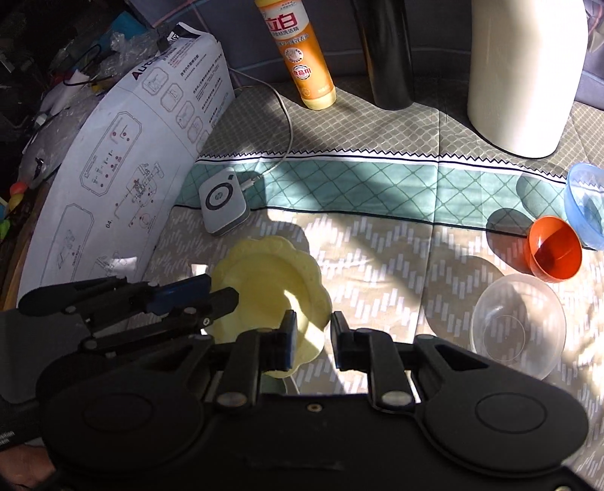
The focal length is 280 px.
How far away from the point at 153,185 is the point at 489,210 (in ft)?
1.411

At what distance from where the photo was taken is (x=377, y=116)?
1.178 feet

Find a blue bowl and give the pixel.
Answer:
(587,200)

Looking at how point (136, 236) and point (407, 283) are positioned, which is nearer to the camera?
point (407, 283)

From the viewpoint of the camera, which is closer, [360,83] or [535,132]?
[535,132]

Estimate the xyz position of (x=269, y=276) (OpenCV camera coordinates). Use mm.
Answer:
(-28, 18, 177)

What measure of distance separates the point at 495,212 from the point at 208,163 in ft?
1.335

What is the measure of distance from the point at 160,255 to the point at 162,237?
0.103ft

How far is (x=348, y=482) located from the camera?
0.112ft

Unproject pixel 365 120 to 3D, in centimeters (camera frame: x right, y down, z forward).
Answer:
(7.3, -18.0, 36.0)

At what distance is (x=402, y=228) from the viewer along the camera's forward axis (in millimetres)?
274

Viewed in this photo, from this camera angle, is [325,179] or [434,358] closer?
[434,358]

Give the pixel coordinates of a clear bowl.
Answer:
[519, 325]

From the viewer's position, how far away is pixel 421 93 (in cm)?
35.5

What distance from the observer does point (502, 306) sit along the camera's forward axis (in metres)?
0.210

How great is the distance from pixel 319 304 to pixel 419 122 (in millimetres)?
291

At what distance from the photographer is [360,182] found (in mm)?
314

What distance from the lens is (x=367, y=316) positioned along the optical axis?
245 millimetres

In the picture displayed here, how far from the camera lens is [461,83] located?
34.5cm

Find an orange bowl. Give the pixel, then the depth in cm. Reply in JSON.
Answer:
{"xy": [553, 249], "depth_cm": 20.7}
